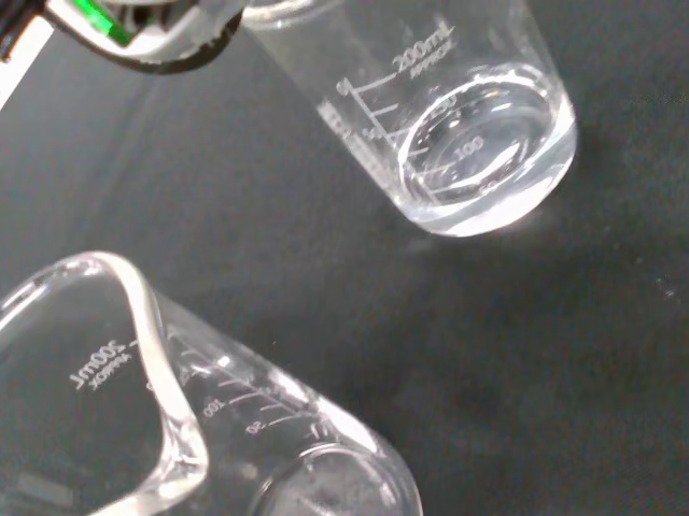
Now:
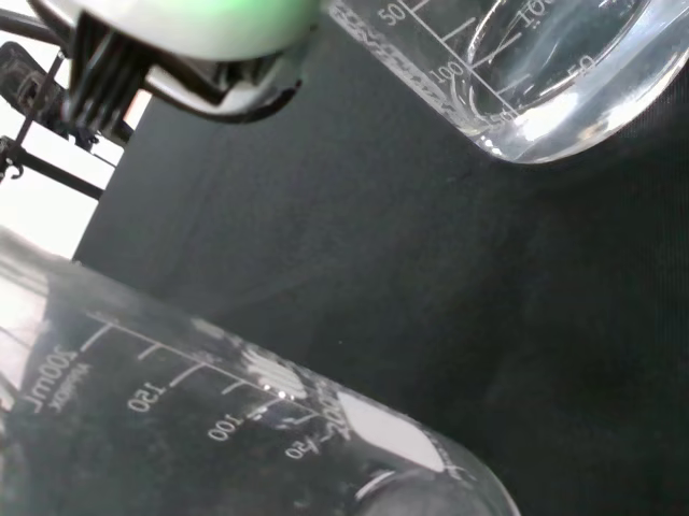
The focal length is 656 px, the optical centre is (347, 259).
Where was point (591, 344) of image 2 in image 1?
[472, 375]
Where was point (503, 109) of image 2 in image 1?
[430, 199]
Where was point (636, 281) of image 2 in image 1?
[505, 337]
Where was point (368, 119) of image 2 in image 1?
[302, 153]
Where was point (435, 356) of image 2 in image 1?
[358, 367]
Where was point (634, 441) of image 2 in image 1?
[494, 442]
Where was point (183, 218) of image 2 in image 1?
[94, 193]
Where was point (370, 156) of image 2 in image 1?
[304, 187]
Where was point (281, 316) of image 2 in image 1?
[215, 312]
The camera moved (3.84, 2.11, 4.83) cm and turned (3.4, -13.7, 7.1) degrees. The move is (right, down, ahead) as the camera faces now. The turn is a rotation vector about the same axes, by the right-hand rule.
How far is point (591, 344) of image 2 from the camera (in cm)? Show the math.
In image 1: (472, 375)
Lens distortion: small
Corrected for the turn = (472, 375) rotated by (-3.4, 13.7, -7.1) degrees = (666, 399)
Parallax in x = 666 - 591 = 75 px
Pixels from centre = 666 - 347 = 319 px
Depth = (focal length × move right - pixels from centre × move ahead) / parallax = (656 × 3.84 - 319 × 4.83) / 75 = (2519.04 - 1540.77) / 75 = 978.27 / 75 = 13.0 cm
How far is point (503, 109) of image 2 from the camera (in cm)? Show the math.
In image 1: (430, 199)
Lens distortion: small
Corrected for the turn = (430, 199) rotated by (-3.4, 13.7, -7.1) degrees = (590, 215)
Parallax in y = 215 - 109 = 106 px
Pixels from centre = 215 - 259 = -44 px
Depth = (focal length × move down - pixels from centre × move ahead) / parallax = (656 × 2.11 - (-44) × 4.83) / 106 = (1384.16 - (-212.52)) / 106 = 1596.68 / 106 = 15.1 cm
